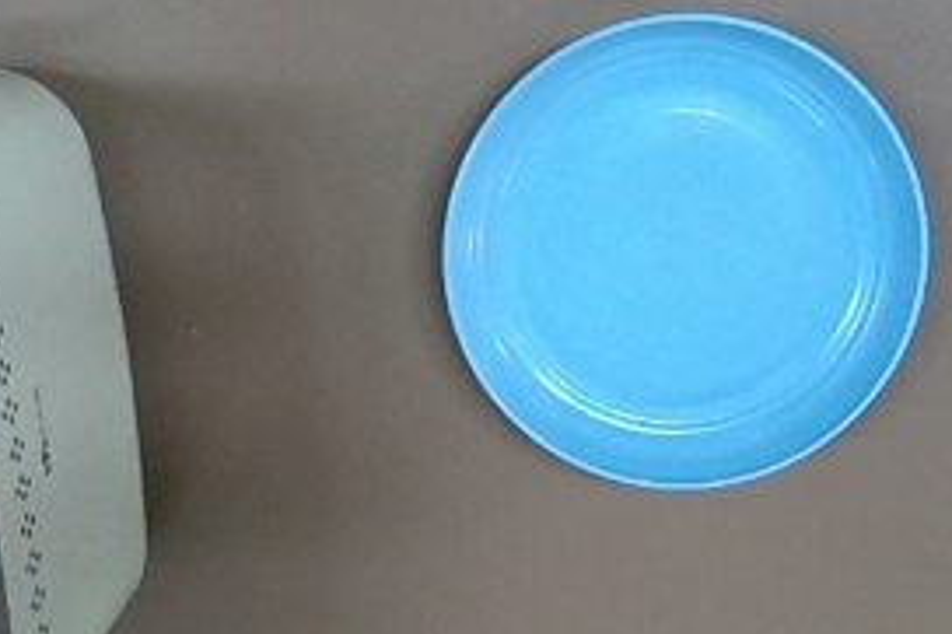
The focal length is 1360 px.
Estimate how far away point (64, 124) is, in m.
0.546
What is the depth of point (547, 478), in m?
0.599
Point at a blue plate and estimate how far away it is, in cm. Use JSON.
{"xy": [691, 211], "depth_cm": 56.9}
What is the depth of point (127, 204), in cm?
58.1
